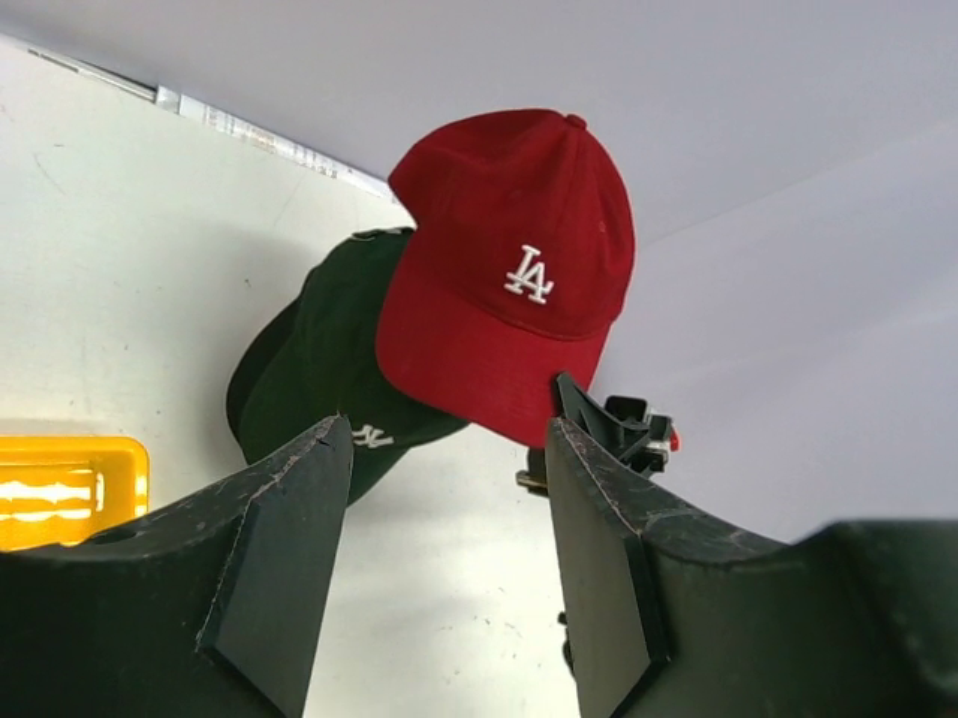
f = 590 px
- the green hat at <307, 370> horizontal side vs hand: left
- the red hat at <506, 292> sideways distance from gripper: right 0.03 m
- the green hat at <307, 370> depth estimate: 0.46 m
